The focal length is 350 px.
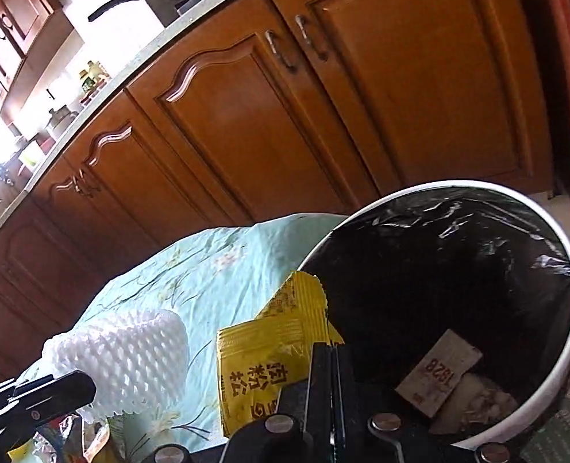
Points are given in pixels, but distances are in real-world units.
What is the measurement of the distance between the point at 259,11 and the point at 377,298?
629 mm

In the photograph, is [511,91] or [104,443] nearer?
[104,443]

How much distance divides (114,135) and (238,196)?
0.437m

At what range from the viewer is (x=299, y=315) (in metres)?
0.133

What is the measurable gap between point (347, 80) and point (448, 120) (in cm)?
23.6

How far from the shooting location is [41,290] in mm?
1308

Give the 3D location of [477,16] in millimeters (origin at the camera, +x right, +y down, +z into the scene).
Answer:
(347, -423, 508)

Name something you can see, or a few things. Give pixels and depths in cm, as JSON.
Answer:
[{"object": "yellow snack wrapper", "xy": [266, 361], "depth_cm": 12.7}]

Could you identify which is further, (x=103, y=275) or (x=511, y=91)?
(x=103, y=275)

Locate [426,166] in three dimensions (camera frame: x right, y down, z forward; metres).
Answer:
(0.334, -0.161, 0.788)

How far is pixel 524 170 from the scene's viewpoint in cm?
70.2

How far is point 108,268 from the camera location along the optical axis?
5.096 ft

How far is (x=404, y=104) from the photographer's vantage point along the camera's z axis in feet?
2.283

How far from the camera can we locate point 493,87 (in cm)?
59.8

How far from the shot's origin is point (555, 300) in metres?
0.166

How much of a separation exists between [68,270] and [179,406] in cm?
148.8

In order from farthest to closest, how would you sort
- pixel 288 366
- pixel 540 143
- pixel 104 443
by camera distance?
pixel 540 143, pixel 104 443, pixel 288 366

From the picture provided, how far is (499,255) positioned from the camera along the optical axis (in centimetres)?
22.5
